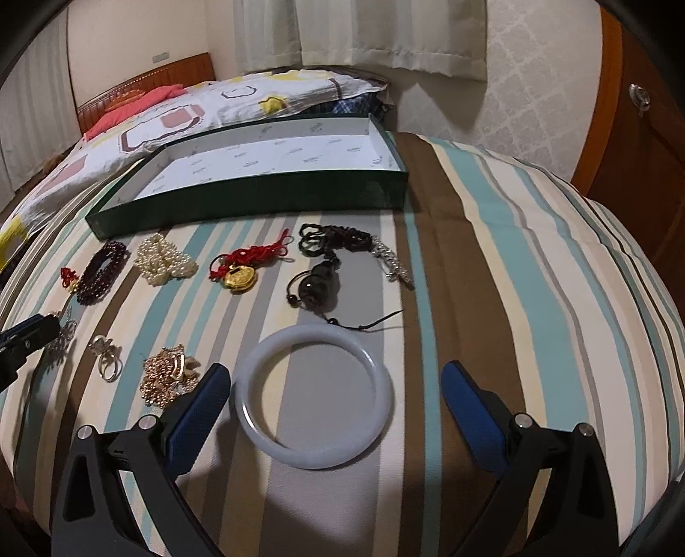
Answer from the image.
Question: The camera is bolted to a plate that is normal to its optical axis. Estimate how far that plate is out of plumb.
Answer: 48°.

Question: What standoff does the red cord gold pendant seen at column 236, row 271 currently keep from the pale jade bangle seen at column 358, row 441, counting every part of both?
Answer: 3.9 centimeters.

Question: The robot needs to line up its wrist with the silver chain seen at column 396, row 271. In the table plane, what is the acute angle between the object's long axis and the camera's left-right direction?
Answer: 61°.

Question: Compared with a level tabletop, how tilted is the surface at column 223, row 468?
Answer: 0°.

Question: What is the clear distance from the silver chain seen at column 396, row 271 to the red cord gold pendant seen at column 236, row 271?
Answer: 5.3 centimeters.

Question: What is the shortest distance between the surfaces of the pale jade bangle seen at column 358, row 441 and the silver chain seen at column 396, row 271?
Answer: 4.5 centimeters.

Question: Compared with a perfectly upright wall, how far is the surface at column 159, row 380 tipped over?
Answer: 82°.

